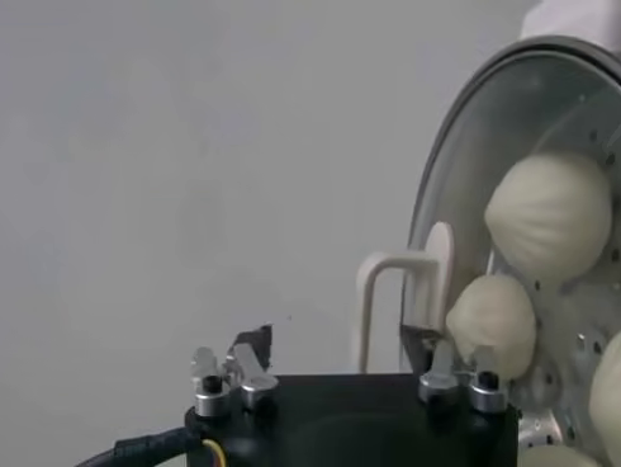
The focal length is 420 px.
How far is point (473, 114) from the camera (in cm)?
26.6
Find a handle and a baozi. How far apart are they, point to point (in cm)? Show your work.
Handle: at (428, 264), depth ≈ 21.5 cm
Baozi: at (546, 216), depth ≈ 22.8 cm
Difference across the image ≈ 7.3 cm
Depth difference = 22.8 − 21.5 = 1.3 cm
Distance = √(difference across the image² + depth difference²) = √(7.3² + 1.3²) = 7.4 cm
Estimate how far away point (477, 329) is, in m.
0.294
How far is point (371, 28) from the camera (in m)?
0.575
